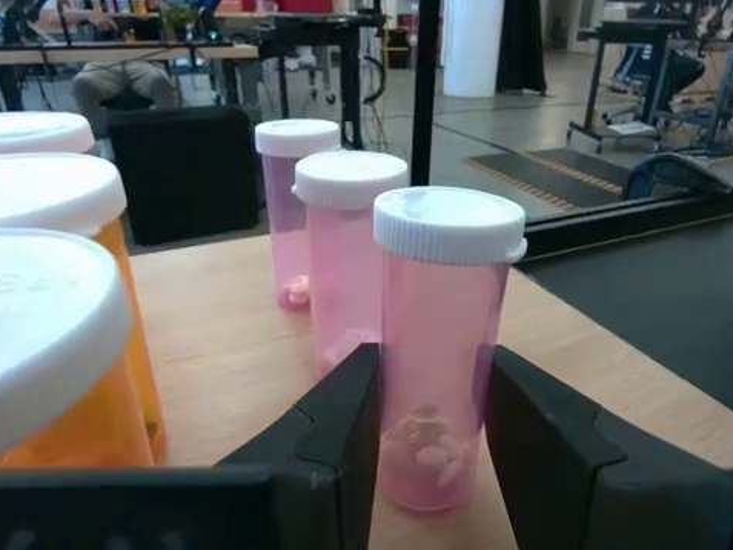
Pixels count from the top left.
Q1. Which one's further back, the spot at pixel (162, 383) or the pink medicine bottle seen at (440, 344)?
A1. The spot at pixel (162, 383).

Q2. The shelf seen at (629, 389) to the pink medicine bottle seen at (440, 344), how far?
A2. 3 in.

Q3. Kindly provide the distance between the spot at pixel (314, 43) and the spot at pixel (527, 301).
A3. 126 in.

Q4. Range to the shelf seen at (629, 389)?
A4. 6 in.

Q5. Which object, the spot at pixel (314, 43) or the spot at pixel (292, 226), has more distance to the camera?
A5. The spot at pixel (314, 43).

